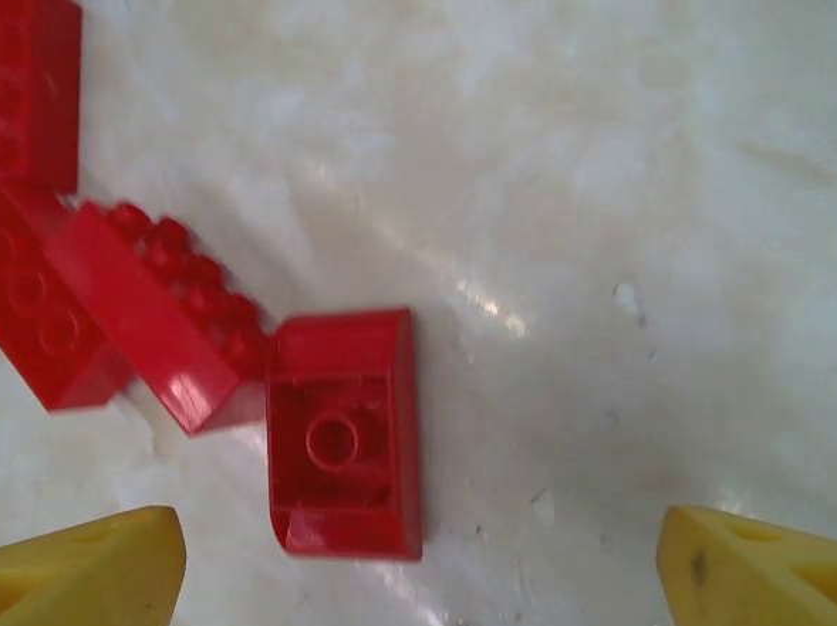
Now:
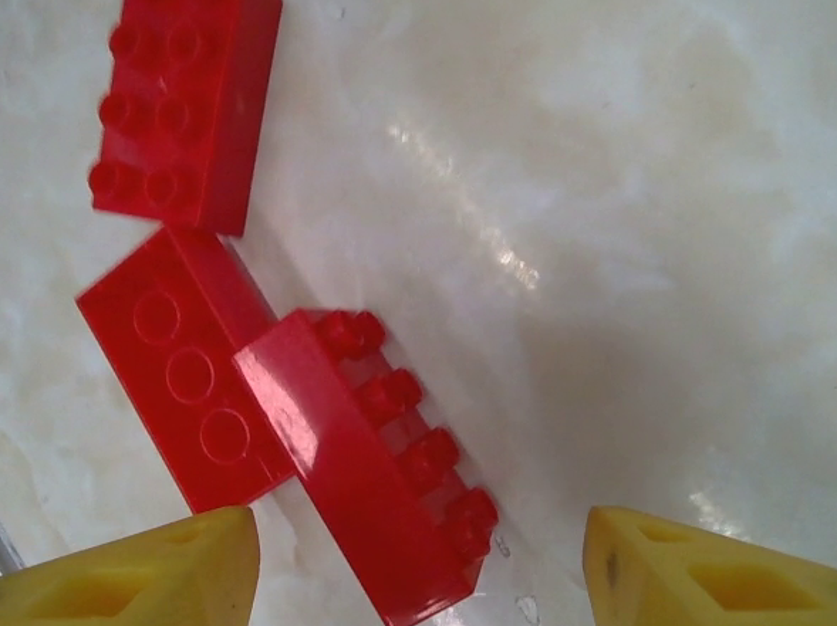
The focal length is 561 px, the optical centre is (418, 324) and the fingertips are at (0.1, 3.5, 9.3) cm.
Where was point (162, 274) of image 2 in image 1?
out of view
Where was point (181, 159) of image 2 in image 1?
[0, 126]
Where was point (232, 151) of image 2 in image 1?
[50, 120]
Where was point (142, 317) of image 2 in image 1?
out of view
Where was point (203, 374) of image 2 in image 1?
[37, 287]
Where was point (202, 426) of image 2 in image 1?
[41, 330]
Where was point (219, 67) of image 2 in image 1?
[24, 54]
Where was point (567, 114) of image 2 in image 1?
[297, 31]
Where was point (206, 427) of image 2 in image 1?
[45, 331]
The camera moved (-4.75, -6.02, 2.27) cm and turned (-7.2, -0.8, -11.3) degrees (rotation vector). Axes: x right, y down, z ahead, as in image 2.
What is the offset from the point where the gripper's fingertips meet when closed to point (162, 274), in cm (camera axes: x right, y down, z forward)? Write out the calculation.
Same point in image 1: out of view, so can't triangulate
Estimated depth ≈ 12.9 cm
Right of the camera = (x − centre x) × depth / focal length = (162 − 418) × 12.9 / 561 = -5.9 cm
Down from the camera = (y − centre y) × depth / focal length = (274 − 324) × 12.9 / 561 = -1.1 cm
Offset = (right, down, depth) − fingertips = (-5.9, -1.1, 12.9) − (0.1, 3.5, 9.3) = (-6.0, -4.6, 3.6) cm
Between the fingers? no
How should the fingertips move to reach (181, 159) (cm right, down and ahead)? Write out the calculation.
Same point in image 1: (0, 126)
Lens distortion: small
Corrected for the turn = (0, 126) rotated by (7.2, 0.8, 11.3) degrees = (42, -38)
Parallax in y = -38 − 159 = -197 px
Pixels from centre = -38 − 324 = -362 px
Depth = (focal length × move down − pixels from centre × move ahead) / parallax = (561 × (-6.02) − (-362) × 2.27) / (-197) = (-3377.22 − (-821.74)) / (-197) = -2555.48 / (-197) = 13.0 cm
Right of the camera = (x − centre x) × depth / focal length = (181 − 418) × 13.0 / 561 = -5.5 cm
Down from the camera = (y − centre y) × depth / focal length = (159 − 324) × 13.0 / 561 = -3.8 cm
Offset = (right, down, depth) − fingertips = (-5.5, -3.8, 13.0) − (0.1, 3.5, 9.3) = (-5.6, -7.3, 3.7) cm
Between the fingers? no
